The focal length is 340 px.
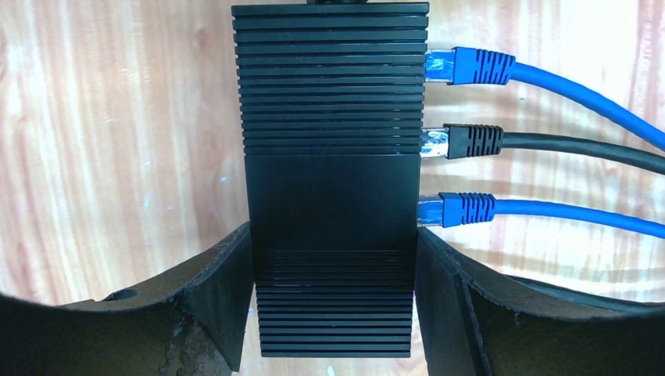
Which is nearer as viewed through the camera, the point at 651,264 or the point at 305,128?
the point at 305,128

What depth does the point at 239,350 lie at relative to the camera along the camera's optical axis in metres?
0.113

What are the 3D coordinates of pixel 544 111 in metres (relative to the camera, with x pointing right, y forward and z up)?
(0.094, 0.154, 0.036)

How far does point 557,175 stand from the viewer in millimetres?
158

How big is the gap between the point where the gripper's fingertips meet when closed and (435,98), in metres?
0.075

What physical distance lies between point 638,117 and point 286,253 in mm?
160

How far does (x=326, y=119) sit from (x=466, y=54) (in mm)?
58

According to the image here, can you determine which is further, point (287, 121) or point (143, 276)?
point (143, 276)

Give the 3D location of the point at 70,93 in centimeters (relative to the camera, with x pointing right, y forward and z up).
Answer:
(-12.5, 15.6, 4.6)

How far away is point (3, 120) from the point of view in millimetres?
159

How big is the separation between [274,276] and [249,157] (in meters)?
0.048

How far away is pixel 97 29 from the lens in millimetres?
151

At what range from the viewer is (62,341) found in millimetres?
43

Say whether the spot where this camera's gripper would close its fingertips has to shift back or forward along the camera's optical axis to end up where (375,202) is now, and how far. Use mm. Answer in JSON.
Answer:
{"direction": "back", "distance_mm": 22}

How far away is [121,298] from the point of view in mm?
70

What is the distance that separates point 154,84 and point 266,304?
4.39 inches

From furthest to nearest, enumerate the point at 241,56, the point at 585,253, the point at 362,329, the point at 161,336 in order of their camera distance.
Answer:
1. the point at 585,253
2. the point at 362,329
3. the point at 241,56
4. the point at 161,336

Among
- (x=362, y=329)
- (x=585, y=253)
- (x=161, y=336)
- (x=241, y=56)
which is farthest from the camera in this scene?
(x=585, y=253)

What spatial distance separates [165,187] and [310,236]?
0.082m

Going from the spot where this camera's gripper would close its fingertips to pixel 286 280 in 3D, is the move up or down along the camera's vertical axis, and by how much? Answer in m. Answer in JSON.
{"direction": "down", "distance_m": 0.018}

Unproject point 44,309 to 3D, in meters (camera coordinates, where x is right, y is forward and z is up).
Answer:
(-0.035, 0.040, -0.014)

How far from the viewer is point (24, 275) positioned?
6.75 inches

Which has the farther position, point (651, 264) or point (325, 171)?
point (651, 264)

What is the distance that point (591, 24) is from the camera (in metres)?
0.147

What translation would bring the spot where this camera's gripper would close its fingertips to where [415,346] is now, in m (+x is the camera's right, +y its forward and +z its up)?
(0.041, 0.025, -0.063)

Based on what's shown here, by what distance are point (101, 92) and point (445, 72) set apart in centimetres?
15.3

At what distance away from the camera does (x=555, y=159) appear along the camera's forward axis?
0.157 metres
